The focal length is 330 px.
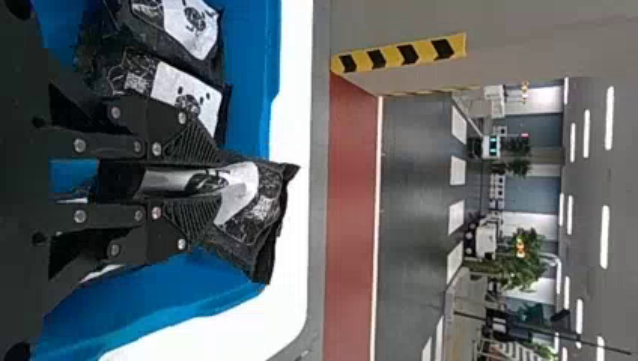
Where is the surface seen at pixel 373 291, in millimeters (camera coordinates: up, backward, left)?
(-983, -2864, -443)

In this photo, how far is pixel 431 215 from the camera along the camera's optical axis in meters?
4.66

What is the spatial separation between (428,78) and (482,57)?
44.6 cm

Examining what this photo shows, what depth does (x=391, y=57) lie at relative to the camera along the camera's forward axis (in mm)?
1919

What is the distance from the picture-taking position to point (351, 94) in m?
2.43

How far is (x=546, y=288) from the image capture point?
27.265 ft

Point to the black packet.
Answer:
[252, 203]

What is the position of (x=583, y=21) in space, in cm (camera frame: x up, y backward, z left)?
(69.4, -142.7, -114.3)

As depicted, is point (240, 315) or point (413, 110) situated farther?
point (413, 110)

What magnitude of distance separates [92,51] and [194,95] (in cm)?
8.0

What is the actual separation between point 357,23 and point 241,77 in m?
1.87

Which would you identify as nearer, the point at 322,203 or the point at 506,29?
the point at 506,29

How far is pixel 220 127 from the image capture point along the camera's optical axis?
1.087 ft

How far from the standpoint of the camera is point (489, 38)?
161.9cm

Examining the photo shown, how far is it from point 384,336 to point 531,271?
5.62 meters

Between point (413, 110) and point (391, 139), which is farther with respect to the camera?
point (413, 110)

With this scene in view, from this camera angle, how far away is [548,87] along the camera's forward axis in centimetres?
947.5

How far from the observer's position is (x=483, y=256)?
7255mm
